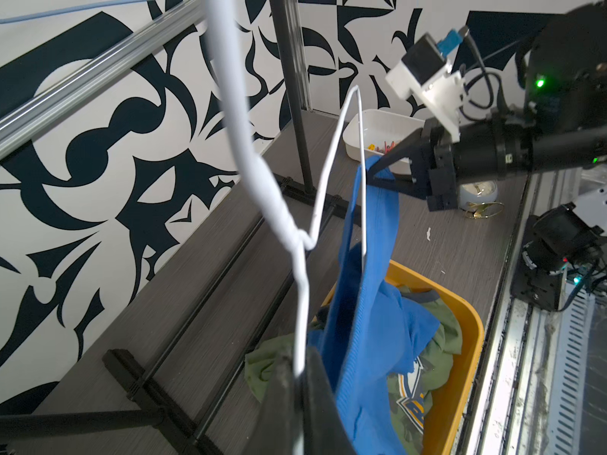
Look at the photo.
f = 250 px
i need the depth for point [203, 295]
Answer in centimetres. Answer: About 58.0 cm.
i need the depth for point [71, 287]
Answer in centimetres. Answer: About 51.6 cm.
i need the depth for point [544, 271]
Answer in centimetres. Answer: About 52.3 cm.
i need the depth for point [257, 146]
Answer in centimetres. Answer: About 84.0 cm.
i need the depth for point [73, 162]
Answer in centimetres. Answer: About 44.6 cm.
